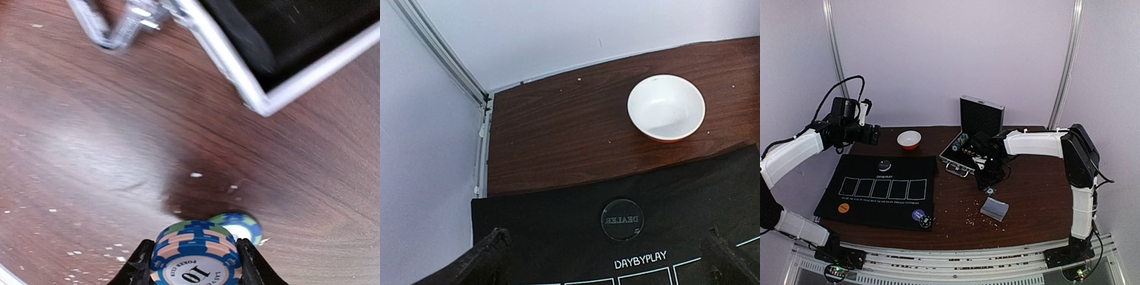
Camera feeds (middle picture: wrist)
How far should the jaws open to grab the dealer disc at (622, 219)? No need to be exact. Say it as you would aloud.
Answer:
six centimetres
